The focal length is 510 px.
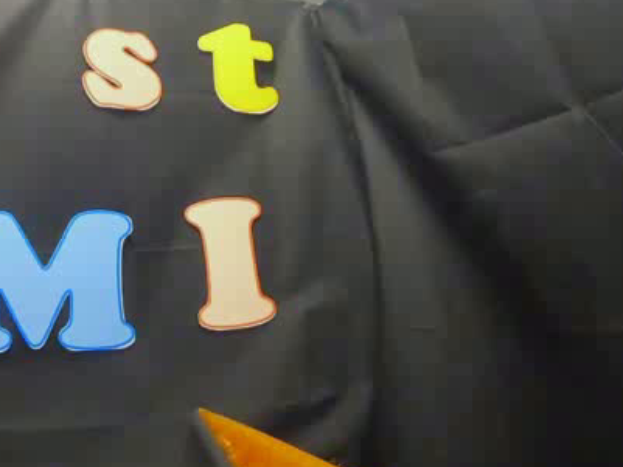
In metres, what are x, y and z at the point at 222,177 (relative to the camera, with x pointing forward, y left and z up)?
(1.099, 0.191, 0.139)

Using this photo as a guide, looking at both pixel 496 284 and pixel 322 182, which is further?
pixel 322 182

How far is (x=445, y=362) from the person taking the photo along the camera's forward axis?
0.921 meters

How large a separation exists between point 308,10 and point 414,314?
97.0 cm

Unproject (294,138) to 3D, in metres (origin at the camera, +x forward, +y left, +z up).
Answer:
(1.184, 0.032, 0.248)

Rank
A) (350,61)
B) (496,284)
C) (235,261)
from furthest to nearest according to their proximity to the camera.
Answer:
(350,61), (235,261), (496,284)

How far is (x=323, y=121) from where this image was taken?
1221 millimetres

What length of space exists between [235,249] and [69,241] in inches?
13.57

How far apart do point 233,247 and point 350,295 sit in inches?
11.37

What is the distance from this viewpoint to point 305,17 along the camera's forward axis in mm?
1342

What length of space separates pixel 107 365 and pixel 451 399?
65.9 cm

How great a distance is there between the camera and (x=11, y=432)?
29.49 inches

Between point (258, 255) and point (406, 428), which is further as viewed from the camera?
point (258, 255)

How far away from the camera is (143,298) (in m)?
0.946

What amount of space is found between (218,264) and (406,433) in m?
0.560

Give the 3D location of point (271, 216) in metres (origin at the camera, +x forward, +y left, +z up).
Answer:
(1.124, 0.089, 0.042)

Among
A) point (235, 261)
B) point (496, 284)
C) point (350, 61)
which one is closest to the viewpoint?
point (496, 284)

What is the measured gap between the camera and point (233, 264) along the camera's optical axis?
1052mm

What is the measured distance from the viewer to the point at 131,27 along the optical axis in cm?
110.8

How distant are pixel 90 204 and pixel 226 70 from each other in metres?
0.520

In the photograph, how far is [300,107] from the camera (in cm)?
121.6

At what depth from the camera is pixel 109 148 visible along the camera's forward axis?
3.225 ft

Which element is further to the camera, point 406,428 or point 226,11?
point 226,11
